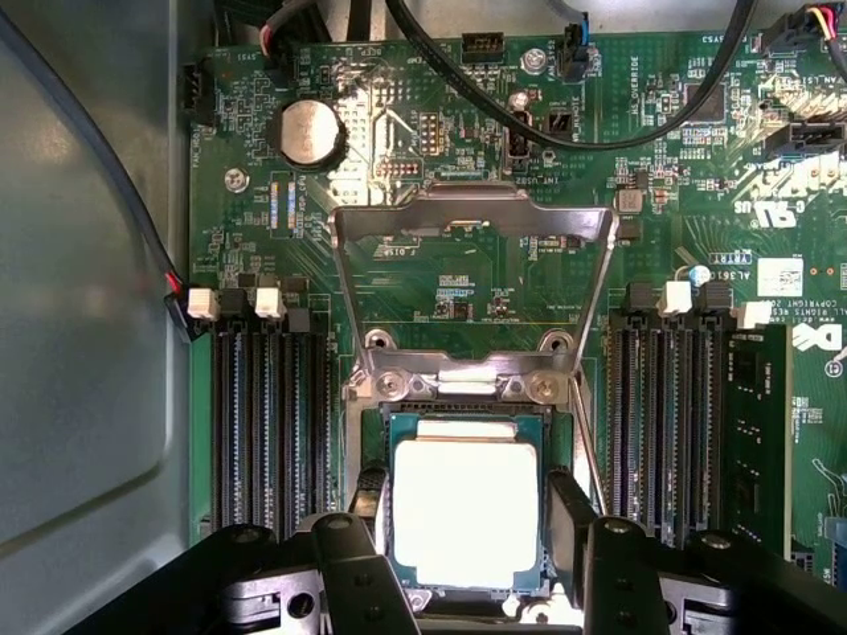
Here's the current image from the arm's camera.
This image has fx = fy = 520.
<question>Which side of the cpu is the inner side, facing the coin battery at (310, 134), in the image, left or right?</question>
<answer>left</answer>
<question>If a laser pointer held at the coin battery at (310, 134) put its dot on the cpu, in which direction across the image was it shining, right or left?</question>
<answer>right</answer>
